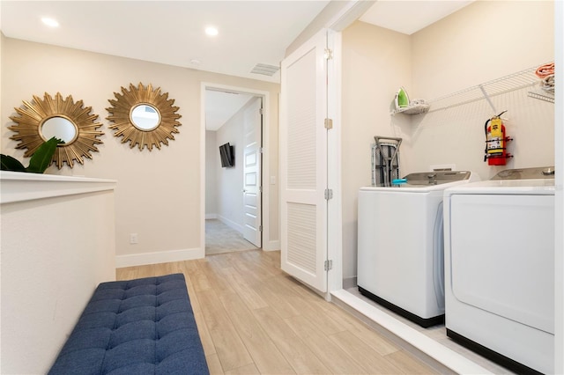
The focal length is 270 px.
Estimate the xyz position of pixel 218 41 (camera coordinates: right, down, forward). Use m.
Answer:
(-0.71, -1.63, 3.05)

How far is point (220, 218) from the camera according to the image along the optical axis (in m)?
7.41

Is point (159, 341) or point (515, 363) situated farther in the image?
point (515, 363)

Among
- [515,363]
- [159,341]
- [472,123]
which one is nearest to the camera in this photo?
[159,341]

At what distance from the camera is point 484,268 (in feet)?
4.79

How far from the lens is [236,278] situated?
9.55 feet

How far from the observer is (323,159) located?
7.66 ft

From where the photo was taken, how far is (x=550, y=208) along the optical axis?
1.23 meters

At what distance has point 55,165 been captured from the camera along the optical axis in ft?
10.1

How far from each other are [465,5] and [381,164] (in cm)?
153

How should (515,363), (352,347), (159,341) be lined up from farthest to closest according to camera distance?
(352,347) → (515,363) → (159,341)

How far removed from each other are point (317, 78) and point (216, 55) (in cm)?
164

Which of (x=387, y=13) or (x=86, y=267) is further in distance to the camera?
(x=387, y=13)

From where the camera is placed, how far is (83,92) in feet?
10.5

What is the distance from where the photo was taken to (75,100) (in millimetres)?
3170

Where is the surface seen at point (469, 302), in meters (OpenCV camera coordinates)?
(1.04, 0.64, 1.52)

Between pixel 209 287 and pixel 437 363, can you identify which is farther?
pixel 209 287

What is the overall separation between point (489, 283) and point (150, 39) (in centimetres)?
364

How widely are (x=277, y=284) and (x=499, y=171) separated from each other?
216cm

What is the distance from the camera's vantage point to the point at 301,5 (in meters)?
2.44

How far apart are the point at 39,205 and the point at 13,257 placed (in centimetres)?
23

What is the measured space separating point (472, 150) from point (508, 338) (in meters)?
1.55

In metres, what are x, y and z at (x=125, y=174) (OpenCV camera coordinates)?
(-1.94, -0.16, 3.38)
